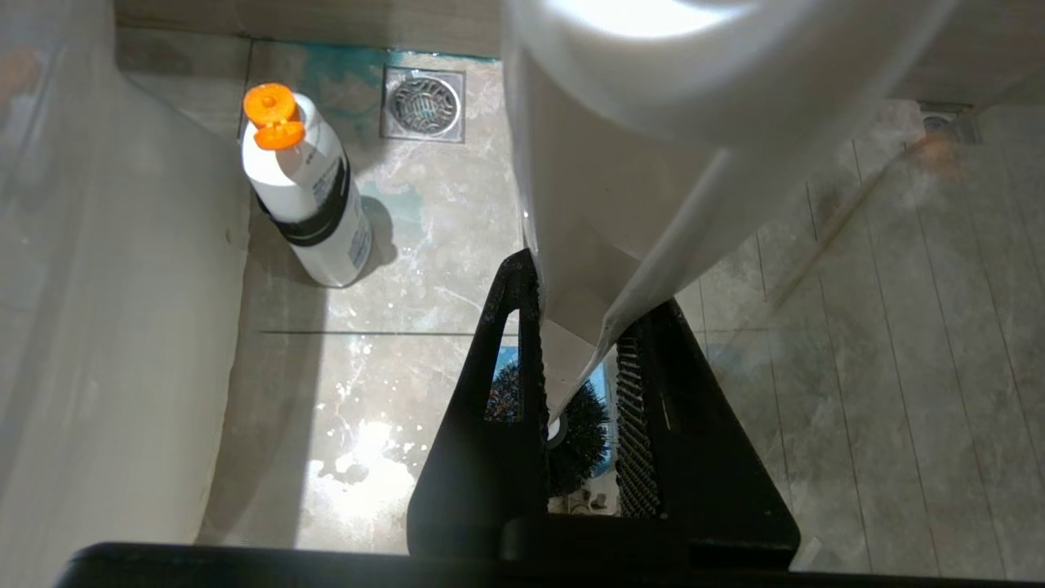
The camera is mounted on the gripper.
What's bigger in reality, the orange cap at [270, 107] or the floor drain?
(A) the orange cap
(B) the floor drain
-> B
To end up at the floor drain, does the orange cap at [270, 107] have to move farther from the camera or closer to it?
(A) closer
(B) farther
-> B
